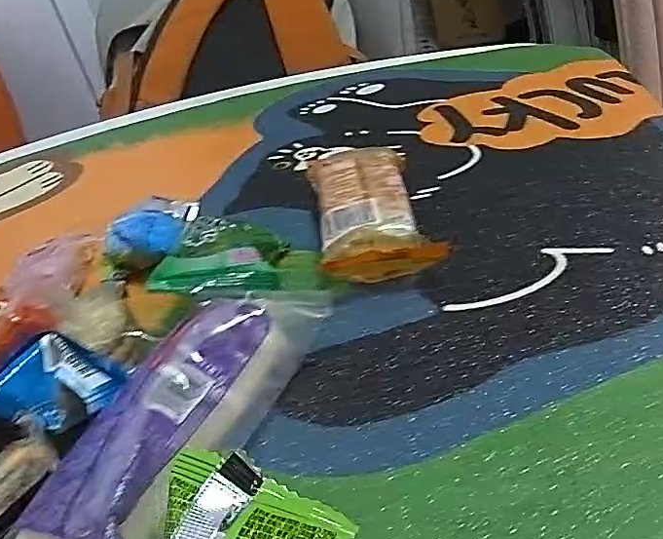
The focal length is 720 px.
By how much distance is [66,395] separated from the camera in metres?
0.233

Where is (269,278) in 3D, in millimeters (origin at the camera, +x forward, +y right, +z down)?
(297, -25, 3)

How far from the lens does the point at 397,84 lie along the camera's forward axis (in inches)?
19.68

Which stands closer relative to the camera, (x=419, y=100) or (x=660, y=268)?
(x=660, y=268)

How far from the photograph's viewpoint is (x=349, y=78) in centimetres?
53.4

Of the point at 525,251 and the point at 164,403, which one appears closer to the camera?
the point at 164,403

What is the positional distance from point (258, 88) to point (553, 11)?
1396 millimetres

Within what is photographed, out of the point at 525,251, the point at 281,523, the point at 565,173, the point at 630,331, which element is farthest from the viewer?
the point at 565,173

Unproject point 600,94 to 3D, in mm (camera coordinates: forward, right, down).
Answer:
(424, 168, -113)

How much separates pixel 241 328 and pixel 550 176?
0.184 meters

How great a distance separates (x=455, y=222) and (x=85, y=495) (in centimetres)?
20.4

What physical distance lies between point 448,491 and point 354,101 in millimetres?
337

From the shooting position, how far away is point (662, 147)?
0.352 m

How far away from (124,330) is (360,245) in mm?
100

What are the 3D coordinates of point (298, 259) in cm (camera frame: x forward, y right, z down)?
(32.9, -1.5, -0.4)

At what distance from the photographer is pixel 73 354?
239 mm

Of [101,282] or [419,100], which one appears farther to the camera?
[419,100]

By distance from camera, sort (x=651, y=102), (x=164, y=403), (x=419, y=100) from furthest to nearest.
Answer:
(x=419, y=100)
(x=651, y=102)
(x=164, y=403)

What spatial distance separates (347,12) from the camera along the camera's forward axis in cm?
82.7

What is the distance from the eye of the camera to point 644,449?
20.0 centimetres

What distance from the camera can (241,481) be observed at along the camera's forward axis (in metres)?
0.127

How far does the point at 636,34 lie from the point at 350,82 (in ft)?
4.113

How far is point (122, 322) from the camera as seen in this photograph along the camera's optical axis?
286 mm
